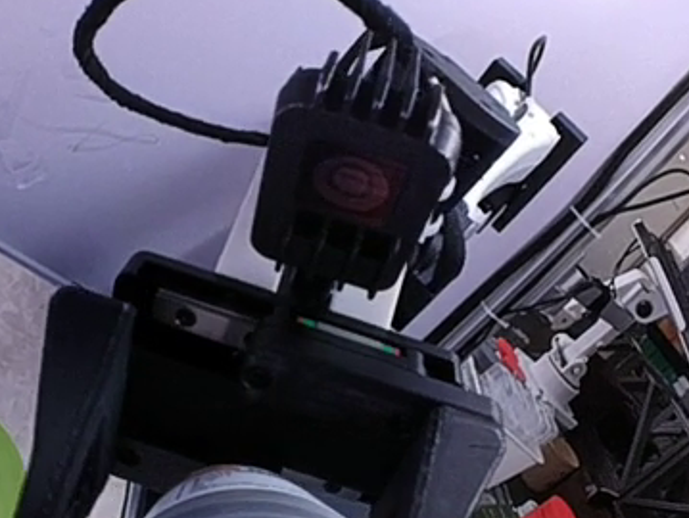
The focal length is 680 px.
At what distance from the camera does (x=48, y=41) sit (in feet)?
1.86

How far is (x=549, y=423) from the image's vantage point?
897 millimetres

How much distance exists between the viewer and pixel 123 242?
67.9 cm

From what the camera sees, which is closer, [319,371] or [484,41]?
[319,371]

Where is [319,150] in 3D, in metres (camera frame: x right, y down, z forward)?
(-0.004, -0.020, 0.126)

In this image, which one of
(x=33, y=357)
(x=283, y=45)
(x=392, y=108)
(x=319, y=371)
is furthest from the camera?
(x=283, y=45)

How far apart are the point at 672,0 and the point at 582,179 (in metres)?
0.22

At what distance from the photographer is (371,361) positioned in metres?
0.17

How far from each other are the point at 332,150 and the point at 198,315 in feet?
0.24

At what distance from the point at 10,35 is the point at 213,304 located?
0.52 metres

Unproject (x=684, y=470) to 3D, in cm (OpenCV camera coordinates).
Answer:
(194.6, 112.6, 337.4)

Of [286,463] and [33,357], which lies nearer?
[286,463]

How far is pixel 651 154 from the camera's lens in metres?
0.68

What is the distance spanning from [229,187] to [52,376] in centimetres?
53.5

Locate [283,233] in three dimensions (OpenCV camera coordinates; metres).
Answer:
(-0.013, -0.006, 0.146)

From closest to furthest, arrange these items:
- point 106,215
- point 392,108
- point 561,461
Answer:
1. point 392,108
2. point 106,215
3. point 561,461

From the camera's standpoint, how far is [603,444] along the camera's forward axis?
12.203 feet

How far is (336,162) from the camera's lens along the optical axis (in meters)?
0.13

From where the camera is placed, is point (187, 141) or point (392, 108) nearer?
point (392, 108)

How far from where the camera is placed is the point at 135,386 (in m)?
0.18

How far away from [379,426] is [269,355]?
0.03m

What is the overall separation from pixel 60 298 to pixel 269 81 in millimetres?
494

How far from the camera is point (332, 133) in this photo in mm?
123
